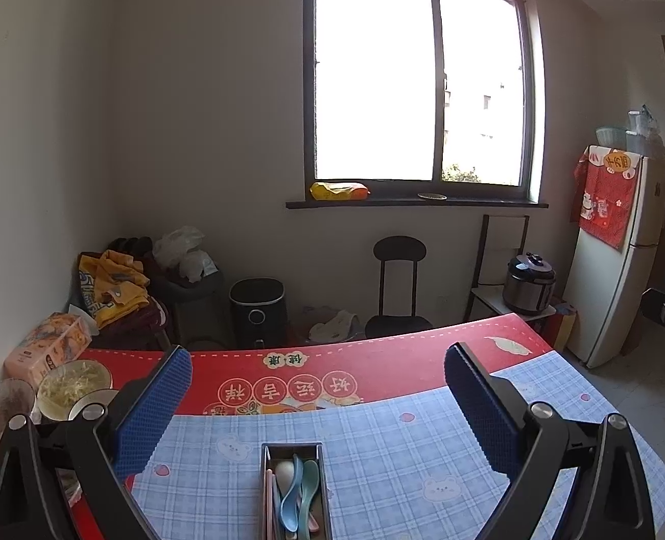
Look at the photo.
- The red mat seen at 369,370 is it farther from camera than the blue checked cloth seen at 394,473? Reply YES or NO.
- YES.
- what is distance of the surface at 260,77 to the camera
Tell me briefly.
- It's 108.2 cm away.
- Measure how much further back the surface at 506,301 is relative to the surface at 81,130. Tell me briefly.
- Around 69.9 cm, I think.
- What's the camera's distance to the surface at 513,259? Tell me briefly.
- About 144.3 cm.
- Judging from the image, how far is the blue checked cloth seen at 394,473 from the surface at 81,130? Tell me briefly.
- Around 132.9 cm, point to point.
